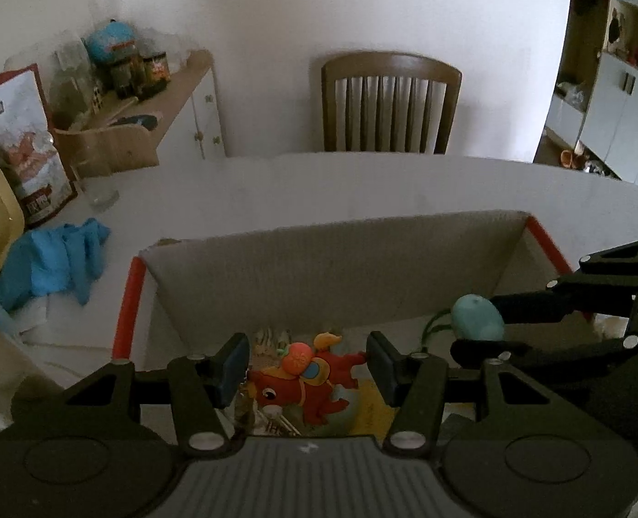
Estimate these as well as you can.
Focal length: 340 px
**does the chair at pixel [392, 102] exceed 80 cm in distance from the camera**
Yes

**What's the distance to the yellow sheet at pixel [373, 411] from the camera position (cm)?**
19.9 cm

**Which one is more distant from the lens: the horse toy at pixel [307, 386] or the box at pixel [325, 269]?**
The box

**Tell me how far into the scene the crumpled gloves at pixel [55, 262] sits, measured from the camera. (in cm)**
28.7 cm

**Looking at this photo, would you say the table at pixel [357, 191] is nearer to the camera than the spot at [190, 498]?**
No

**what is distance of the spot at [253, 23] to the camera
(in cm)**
83.5 cm

